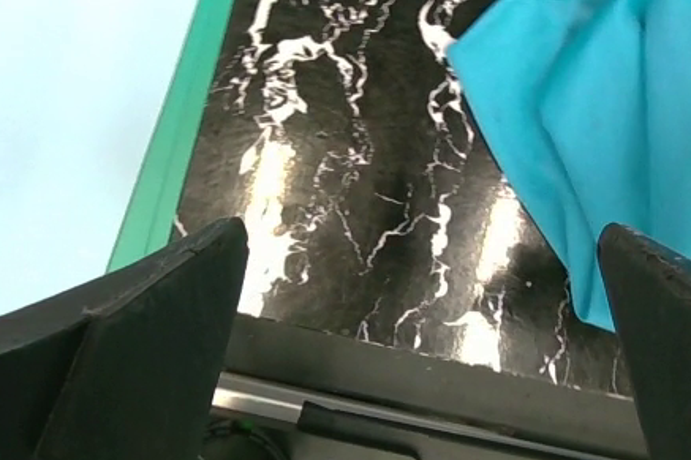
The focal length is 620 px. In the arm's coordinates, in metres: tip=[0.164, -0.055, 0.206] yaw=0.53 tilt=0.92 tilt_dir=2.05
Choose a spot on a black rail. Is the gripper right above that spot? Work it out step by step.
Black rail: at (555, 410)
Where the gripper would land: (402, 215)
Error right in the image ≈ 0.091 m
Error up in the image ≈ -0.112 m
Image right, in the arm's axes = (cos(yaw), sin(yaw)) = (cos(0.53), sin(0.53)) = (0.863, 0.506)
Image up, in the arm's axes = (-sin(yaw), cos(yaw)) = (-0.506, 0.863)
Move = error right × image right + error up × image up = 0.091 × (0.863, 0.506) + (-0.112) × (-0.506, 0.863) = (0.135, -0.051) m
New position = tip + move = (0.164, -0.055) + (0.135, -0.051) = (0.299, -0.106) m
Distance to move = √(0.135² + (-0.051)²) = 0.144 m
Lined up (within 0.02 m)? 0.144 ≥ 0.02, so no
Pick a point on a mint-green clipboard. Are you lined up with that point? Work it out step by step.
Mint-green clipboard: at (49, 49)
Where the gripper would land: (402, 215)
Error right in the image ≈ -0.193 m
Error up in the image ≈ 0.088 m
Image right, in the arm's axes = (cos(yaw), sin(yaw)) = (cos(0.53), sin(0.53)) = (0.863, 0.506)
Image up, in the arm's axes = (-sin(yaw), cos(yaw)) = (-0.506, 0.863)
Move = error right × image right + error up × image up = -0.193 × (0.863, 0.506) + 0.088 × (-0.506, 0.863) = (-0.211, -0.022) m
New position = tip + move = (0.164, -0.055) + (-0.211, -0.022) = (-0.047, -0.077) m
Distance to move = √((-0.211)² + (-0.022)²) = 0.212 m
Lined up (within 0.02 m)? 0.212 ≥ 0.02, so no
